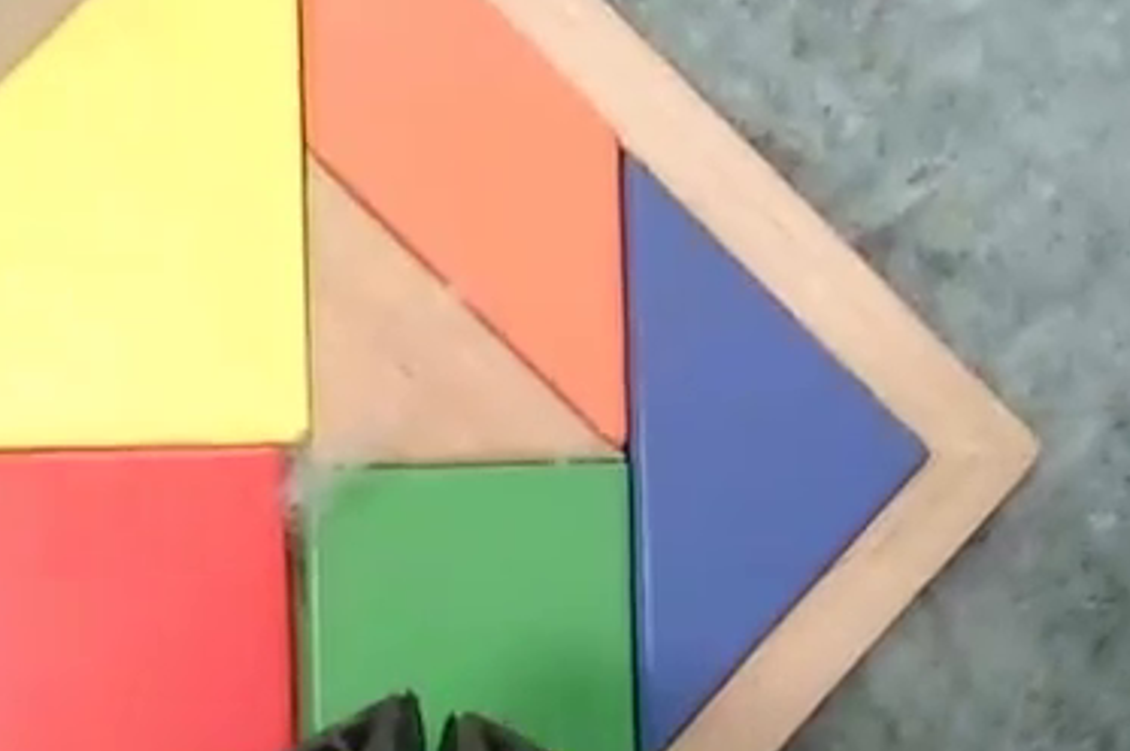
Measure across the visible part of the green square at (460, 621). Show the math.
Real span ≈ 3.9 cm
Endpoints: (298, 624), (631, 619)
Span in pixels = √((631 − 298)² + (624 − 619)²) = 333 px
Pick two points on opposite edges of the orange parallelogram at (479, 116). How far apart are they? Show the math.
Real span ≈ 2.8 cm
Endpoints: (378, 221), (541, 54)
Span in pixels = √((541 − 378)² + (221 − 54)²) = 233 px
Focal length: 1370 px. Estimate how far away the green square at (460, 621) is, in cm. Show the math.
Distance from the camera = focal length × real span ÷ span in pixels = 1370 × 3.9 ÷ 333 = 16.0 cm
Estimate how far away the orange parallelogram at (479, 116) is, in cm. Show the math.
Distance from the camera = focal length × real span ÷ span in pixels = 1370 × 2.8 ÷ 233 = 16.5 cm
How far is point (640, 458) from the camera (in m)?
0.163
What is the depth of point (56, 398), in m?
0.158
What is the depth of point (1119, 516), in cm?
17.4
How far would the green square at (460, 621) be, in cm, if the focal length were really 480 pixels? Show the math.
Distance from the camera = focal length × real span ÷ span in pixels = 480 × 3.9 ÷ 333 = 5.6 cm
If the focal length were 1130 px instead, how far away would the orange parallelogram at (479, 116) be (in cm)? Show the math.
Distance from the camera = focal length × real span ÷ span in pixels = 1130 × 2.8 ÷ 233 = 13.6 cm
